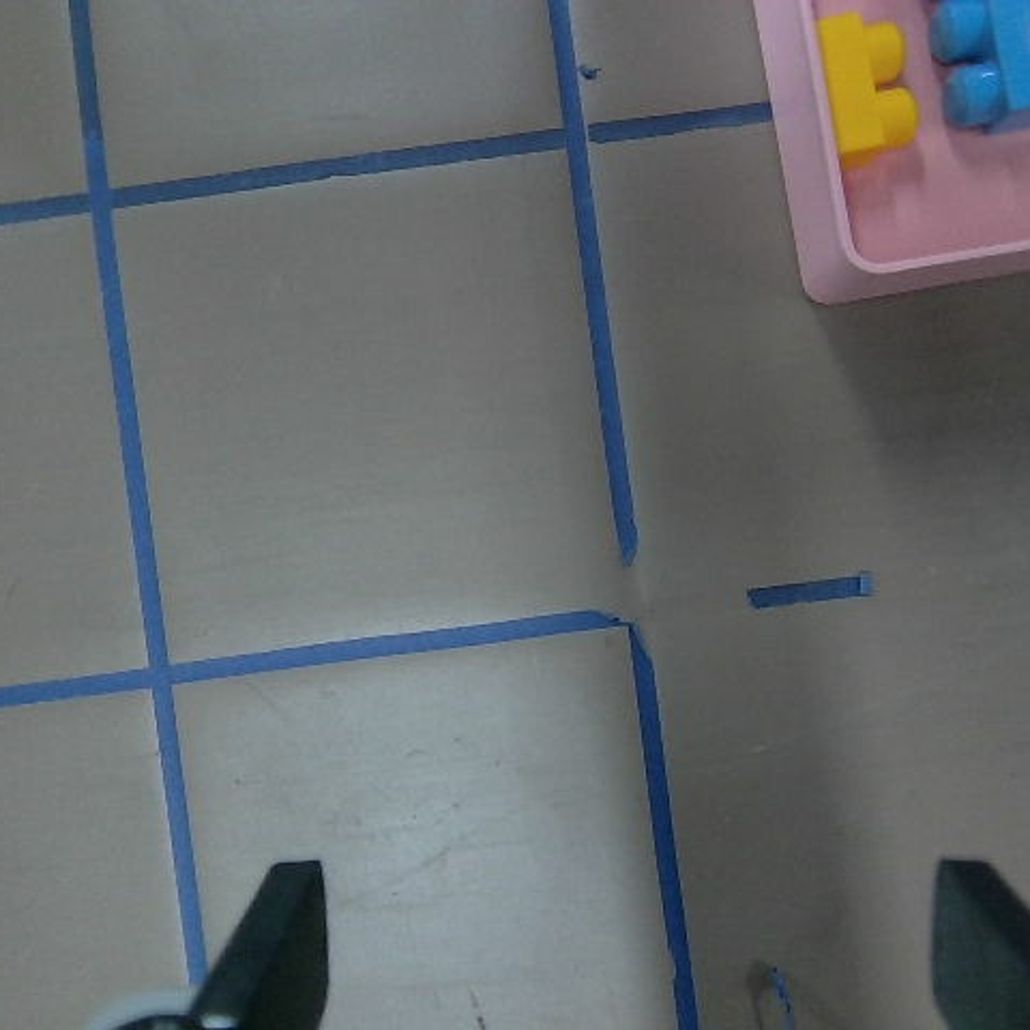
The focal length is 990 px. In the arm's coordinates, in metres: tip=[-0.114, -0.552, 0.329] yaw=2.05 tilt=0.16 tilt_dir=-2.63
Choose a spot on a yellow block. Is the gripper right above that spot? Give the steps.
Yellow block: pixel (876, 119)
Going straight down, the gripper lands at: (594, 664)
Error right in the picture ≈ 0.133 m
Error up in the picture ≈ 0.252 m
Picture right, in the arm's axes = (cos(yaw), sin(yaw)) = (cos(2.05), sin(2.05)) = (-0.461, 0.887)
Picture up, in the arm's axes = (-sin(yaw), cos(yaw)) = (-0.887, -0.461)
Move = error right × picture right + error up × picture up = 0.133 × (-0.461, 0.887) + 0.252 × (-0.887, -0.461) = (-0.285, 0.002) m
Target = tip + move = (-0.114, -0.552) + (-0.285, 0.002) = (-0.399, -0.550) m
Length of the move = √((-0.285)² + 0.002²) = 0.285 m
Lined up (within 0.02 m)? 0.285 ≥ 0.02, so no
